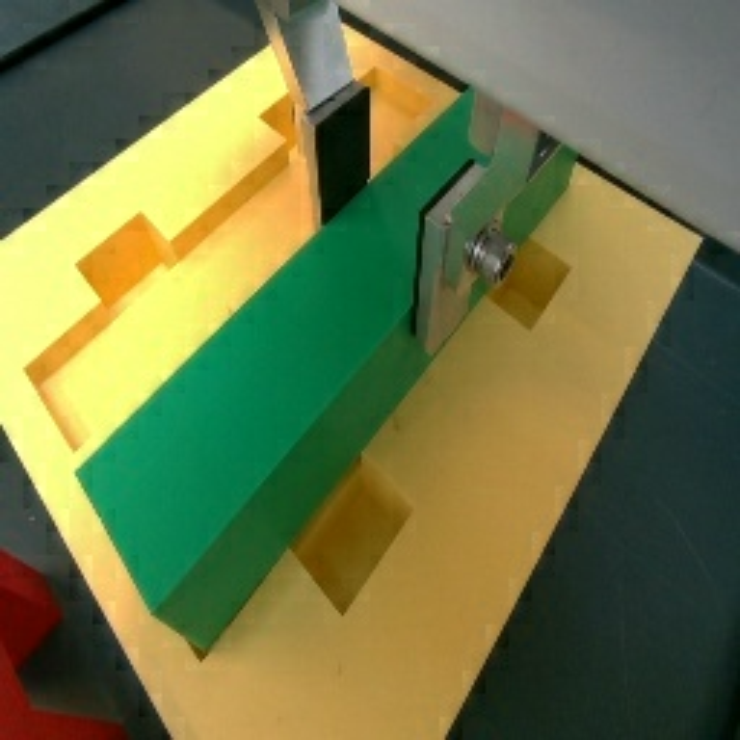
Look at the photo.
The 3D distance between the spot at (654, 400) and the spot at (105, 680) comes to 25.5 centimetres.
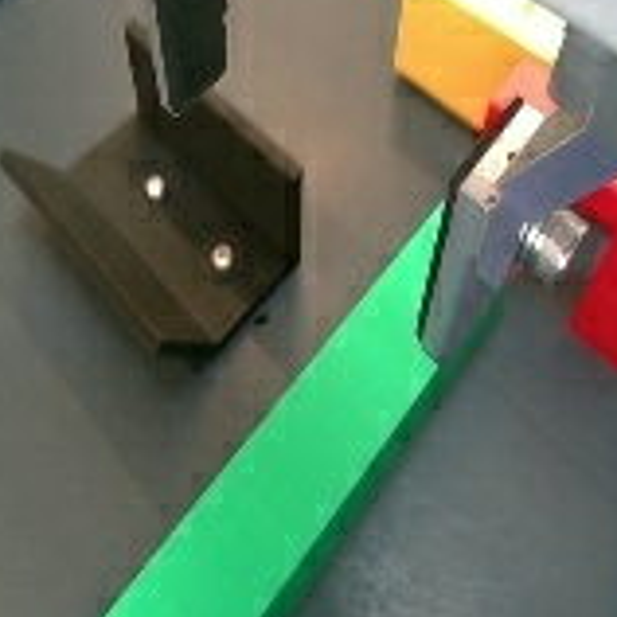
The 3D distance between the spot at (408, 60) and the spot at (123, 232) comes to 17.6 centimetres.
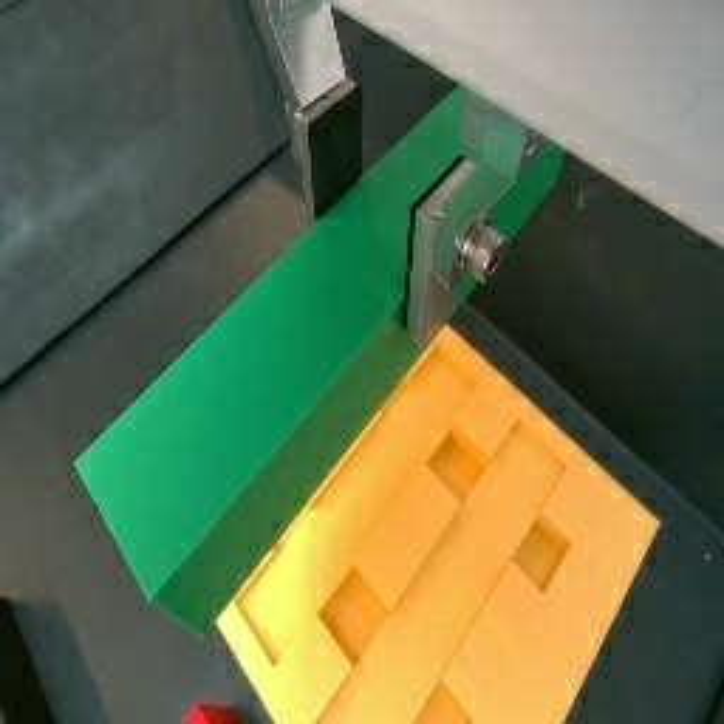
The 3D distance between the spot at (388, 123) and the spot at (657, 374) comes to 27.4 centimetres.
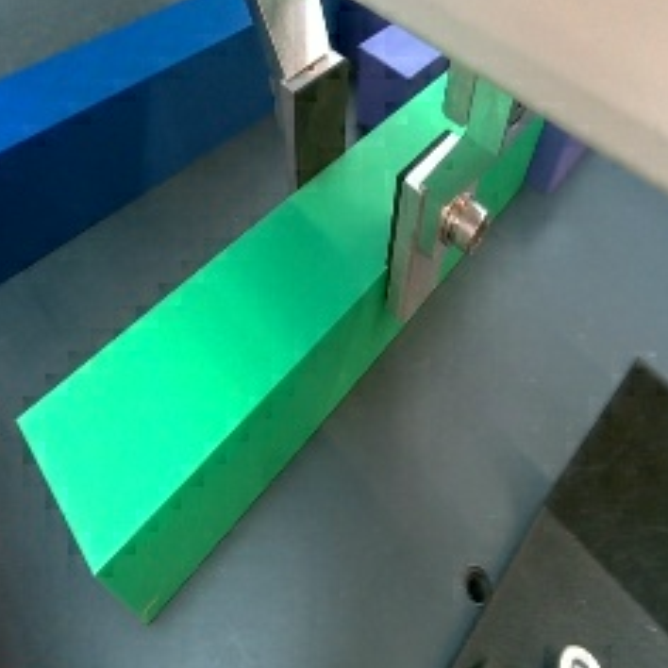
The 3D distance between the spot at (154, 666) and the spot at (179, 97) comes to 16.1 centimetres.
